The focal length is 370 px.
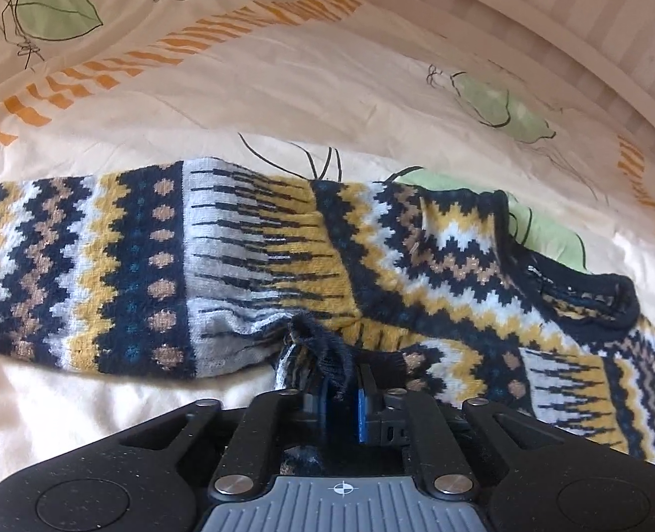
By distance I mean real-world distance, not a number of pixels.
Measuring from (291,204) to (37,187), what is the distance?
6.38 inches

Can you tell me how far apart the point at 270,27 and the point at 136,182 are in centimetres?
41.6

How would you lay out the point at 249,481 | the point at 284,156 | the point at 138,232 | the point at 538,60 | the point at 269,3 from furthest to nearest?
the point at 538,60, the point at 269,3, the point at 284,156, the point at 138,232, the point at 249,481

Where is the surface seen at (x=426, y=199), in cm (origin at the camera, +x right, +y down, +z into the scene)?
(7.1, -4.9, 26.0)

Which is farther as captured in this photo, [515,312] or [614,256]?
[614,256]

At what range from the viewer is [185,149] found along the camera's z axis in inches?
9.27

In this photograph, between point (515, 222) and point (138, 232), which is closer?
point (138, 232)

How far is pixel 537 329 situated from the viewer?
0.711 feet

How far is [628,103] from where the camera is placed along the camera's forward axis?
74.0 centimetres

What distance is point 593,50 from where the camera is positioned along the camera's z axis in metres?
0.679

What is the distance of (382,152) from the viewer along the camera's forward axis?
329mm

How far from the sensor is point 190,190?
0.193m

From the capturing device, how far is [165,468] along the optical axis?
6.1 centimetres

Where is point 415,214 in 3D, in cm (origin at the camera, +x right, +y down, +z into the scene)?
(6.0, -3.6, 24.8)

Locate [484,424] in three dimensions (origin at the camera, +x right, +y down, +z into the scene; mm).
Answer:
(38, 38, 79)

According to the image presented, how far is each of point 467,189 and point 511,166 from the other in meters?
0.169

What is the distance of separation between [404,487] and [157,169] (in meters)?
0.203

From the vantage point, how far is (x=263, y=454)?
69 mm

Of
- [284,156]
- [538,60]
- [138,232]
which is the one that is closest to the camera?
[138,232]

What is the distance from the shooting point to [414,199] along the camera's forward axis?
0.256m

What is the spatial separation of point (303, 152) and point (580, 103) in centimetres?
97.2

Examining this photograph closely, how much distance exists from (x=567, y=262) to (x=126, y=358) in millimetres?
350

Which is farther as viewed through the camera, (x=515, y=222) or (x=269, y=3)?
(x=269, y=3)
